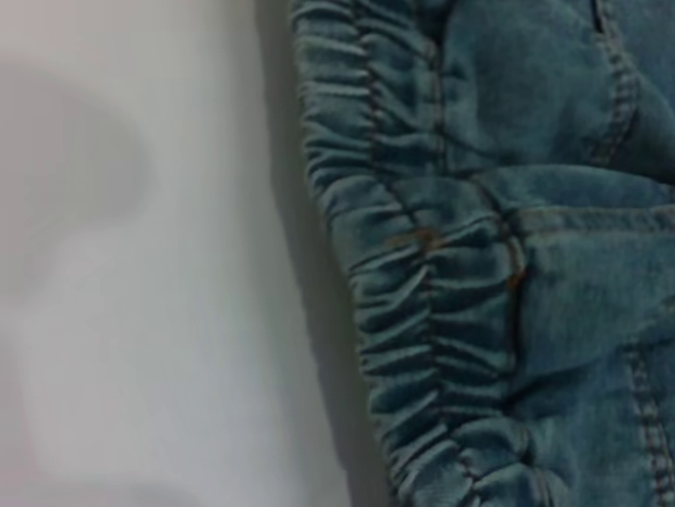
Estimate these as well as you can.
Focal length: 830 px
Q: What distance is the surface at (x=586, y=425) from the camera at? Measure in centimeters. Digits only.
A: 25.1
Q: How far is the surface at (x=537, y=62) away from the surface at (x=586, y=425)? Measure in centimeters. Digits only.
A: 12.0
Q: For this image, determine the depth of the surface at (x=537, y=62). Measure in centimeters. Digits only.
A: 27.9
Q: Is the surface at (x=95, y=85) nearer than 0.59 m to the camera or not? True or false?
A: true
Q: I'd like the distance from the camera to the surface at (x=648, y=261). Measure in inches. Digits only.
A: 10.0
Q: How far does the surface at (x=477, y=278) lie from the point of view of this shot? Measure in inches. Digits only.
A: 9.3
